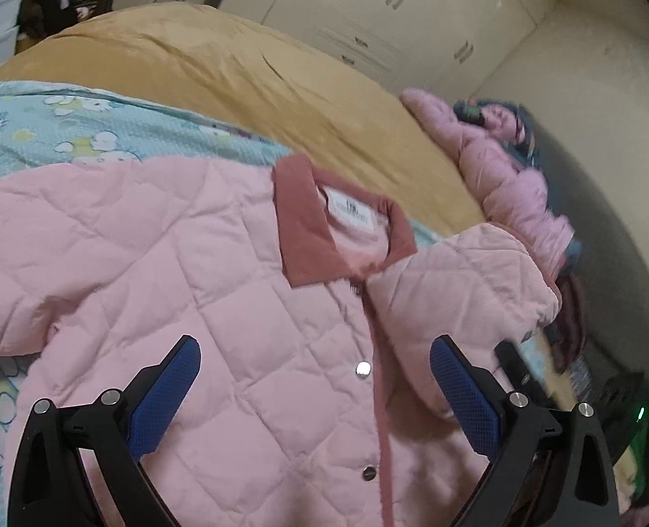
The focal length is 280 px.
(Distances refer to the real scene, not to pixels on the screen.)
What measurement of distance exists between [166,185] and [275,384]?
0.20 metres

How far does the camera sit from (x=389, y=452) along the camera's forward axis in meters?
0.21

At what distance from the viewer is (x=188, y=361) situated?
0.319 ft

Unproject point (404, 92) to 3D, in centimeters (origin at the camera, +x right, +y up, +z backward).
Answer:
(46.5, 96.9, -134.6)

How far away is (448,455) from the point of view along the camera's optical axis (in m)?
0.24

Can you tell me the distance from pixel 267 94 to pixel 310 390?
1.796 ft

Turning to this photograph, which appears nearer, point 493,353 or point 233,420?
point 233,420

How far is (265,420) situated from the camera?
0.18 meters

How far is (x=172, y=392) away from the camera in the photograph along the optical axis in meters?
0.08

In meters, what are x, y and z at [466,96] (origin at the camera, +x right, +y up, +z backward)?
(1.405, 1.625, -2.155)

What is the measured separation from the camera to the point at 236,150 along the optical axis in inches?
13.17

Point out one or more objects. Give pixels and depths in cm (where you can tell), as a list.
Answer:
- pink puffer coat (497,168): 91.6 cm
- dusty-red collar (305,218): 29.4 cm
- tan blanket (245,76): 50.6 cm
- light blue cartoon-print sheet (39,126)
- pink quilted jacket (177,255): 20.1 cm

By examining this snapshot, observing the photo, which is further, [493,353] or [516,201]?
[516,201]

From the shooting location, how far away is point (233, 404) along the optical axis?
0.17m

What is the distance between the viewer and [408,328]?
25.8 cm

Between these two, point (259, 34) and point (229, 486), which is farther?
point (259, 34)

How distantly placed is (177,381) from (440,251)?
255mm

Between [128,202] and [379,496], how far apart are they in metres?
0.33
